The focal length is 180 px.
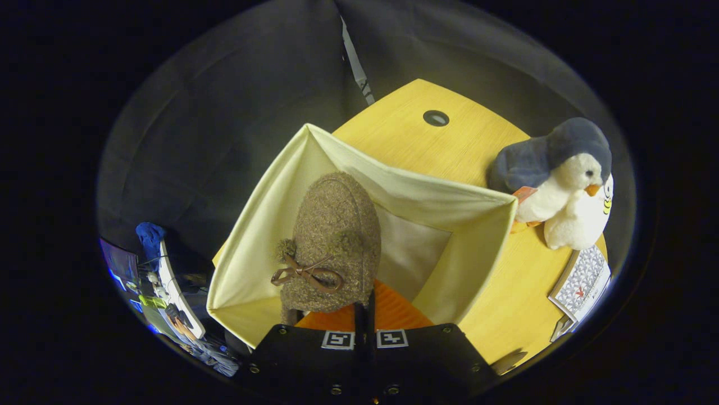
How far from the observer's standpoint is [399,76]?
1.588 ft

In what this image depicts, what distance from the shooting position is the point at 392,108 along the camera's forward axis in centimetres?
36.9

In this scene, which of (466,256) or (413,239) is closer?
(466,256)

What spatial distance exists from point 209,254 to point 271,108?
2.953ft

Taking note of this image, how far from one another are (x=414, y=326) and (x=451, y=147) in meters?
0.346

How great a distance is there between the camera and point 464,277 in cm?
12.9

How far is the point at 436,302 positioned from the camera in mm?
150

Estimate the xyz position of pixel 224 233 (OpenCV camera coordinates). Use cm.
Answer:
(-72.3, 14.1, 74.2)

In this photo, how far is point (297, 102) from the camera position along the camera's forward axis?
528 millimetres

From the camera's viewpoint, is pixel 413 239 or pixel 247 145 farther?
pixel 247 145

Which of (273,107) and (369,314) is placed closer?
(369,314)

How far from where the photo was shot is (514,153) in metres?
0.186

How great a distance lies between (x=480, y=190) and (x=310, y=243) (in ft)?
0.415

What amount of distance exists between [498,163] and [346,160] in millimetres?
223

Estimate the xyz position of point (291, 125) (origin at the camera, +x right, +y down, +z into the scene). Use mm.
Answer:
(-284, -372, 602)

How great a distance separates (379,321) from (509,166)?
0.254m

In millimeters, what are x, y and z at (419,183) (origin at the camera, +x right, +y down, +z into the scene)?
(42, -23, 134)

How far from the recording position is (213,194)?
0.563 meters

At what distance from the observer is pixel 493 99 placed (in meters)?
0.305

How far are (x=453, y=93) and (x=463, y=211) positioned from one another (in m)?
0.447

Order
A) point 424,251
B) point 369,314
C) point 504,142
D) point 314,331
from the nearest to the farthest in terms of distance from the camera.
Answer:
point 314,331 → point 369,314 → point 424,251 → point 504,142

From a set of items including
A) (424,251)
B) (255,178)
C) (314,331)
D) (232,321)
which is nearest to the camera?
(314,331)

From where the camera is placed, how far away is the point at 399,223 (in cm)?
27.0
